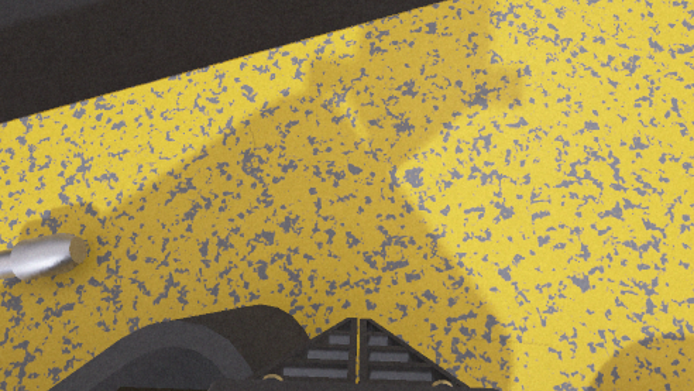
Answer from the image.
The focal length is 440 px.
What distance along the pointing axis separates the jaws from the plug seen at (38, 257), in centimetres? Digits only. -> 4.9
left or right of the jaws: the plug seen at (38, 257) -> left
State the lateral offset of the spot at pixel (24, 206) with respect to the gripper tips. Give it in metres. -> 0.166 left
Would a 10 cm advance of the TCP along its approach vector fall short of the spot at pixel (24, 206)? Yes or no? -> No.
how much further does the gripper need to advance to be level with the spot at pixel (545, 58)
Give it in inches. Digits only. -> 3.5
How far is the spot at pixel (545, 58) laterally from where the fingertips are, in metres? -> 0.093 right
